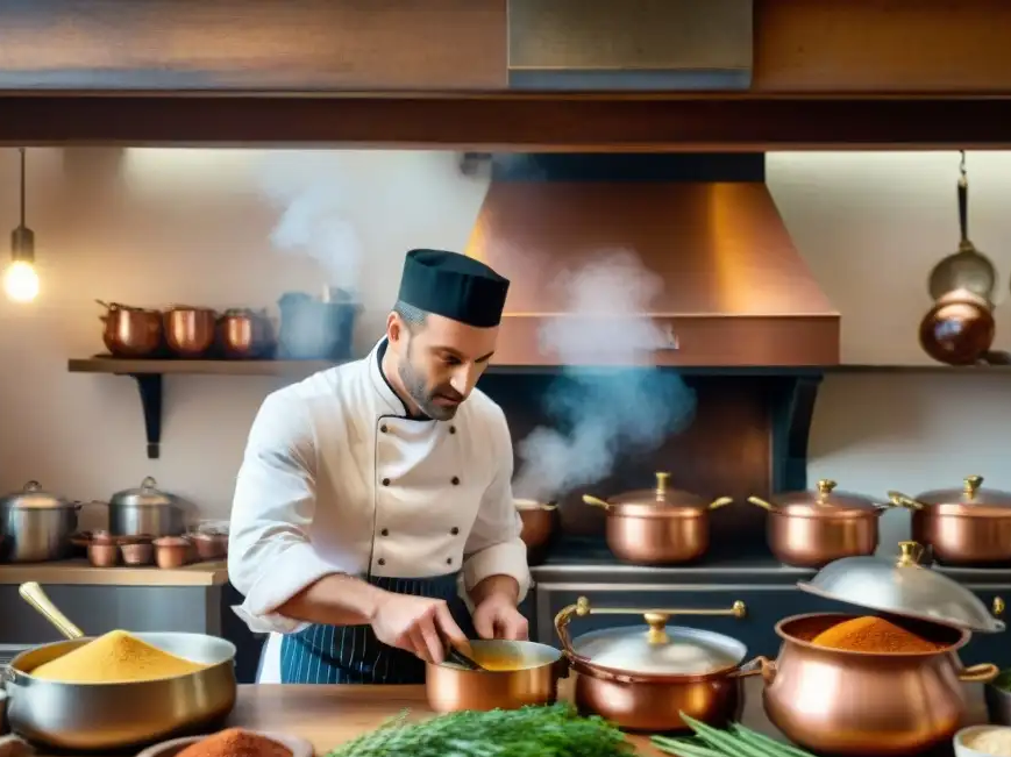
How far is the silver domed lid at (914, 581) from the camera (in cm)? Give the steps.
Edges: (800, 582), (1004, 629)
Actual span ~ 32.5 cm
Span in the image = sqrt((1004 - 800)**2 + (629 - 582)**2) = 209 px
Focal length ~ 1040 px
Distance = focal length * actual span / span in the image = 1040 * 32.5 / 209 = 161.7 cm
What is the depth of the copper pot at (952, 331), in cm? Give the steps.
Edges: (918, 328), (995, 328)
Actual span ~ 29.5 cm
Span in the image = 995 - 918 = 77 px
Distance = focal length * actual span / span in the image = 1040 * 29.5 / 77 = 398.4 cm
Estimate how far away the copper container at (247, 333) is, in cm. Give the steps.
Edges: (217, 333), (275, 333)
Actual span ~ 22.2 cm
Span in the image = 275 - 217 = 58 px
Distance = focal length * actual span / span in the image = 1040 * 22.2 / 58 = 398.1 cm
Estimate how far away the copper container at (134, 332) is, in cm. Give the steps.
Edges: (102, 330), (163, 330)
Actual span ~ 23.3 cm
Span in the image = 163 - 102 = 61 px
Distance = focal length * actual span / span in the image = 1040 * 23.3 / 61 = 397.2 cm
